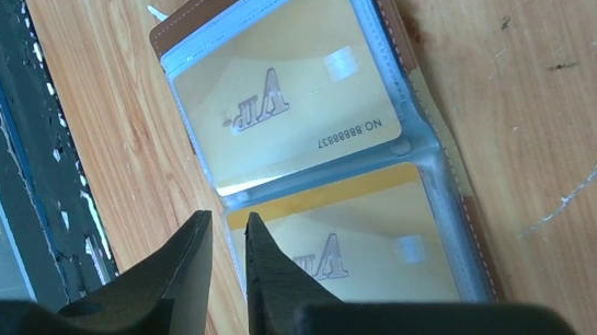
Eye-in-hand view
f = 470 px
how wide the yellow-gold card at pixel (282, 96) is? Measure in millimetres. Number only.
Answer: 53
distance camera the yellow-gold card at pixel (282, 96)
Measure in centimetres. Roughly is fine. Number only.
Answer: 16
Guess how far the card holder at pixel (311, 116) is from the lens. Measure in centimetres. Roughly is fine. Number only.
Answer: 16
